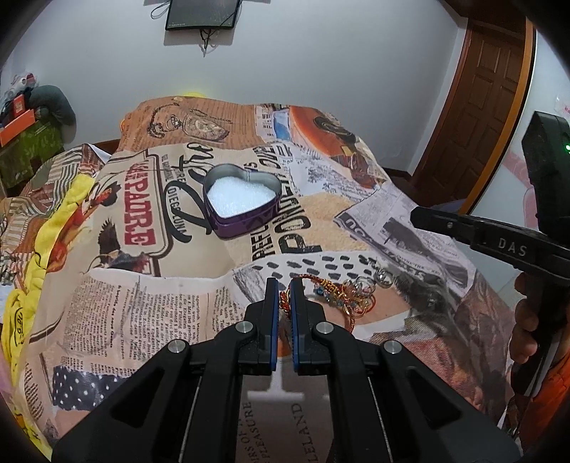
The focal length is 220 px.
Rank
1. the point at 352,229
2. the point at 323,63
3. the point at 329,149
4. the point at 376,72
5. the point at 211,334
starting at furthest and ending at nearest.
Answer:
1. the point at 376,72
2. the point at 323,63
3. the point at 329,149
4. the point at 352,229
5. the point at 211,334

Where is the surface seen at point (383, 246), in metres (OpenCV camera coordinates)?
(0.122, 0.022, 0.255)

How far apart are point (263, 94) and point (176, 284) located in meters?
1.39

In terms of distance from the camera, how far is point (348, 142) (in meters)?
0.66

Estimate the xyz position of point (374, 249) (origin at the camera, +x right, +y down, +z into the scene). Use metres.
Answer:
(0.104, 0.024, 0.240)

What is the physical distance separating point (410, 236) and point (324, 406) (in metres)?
0.30

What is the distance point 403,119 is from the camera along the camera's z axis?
1584 mm

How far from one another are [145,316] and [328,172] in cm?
38.0

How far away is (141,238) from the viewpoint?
212 mm

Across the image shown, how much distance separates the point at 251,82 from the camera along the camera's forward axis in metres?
1.14

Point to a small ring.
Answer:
(383, 277)

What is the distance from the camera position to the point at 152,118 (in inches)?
17.19

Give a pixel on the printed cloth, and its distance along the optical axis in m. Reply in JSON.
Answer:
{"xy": [142, 303], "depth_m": 0.156}

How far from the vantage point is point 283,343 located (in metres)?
0.14

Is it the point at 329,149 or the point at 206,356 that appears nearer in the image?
the point at 206,356

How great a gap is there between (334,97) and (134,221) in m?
1.55

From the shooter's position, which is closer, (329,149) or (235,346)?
(235,346)

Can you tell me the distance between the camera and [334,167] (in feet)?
1.49

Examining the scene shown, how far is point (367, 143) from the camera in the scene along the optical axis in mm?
1700
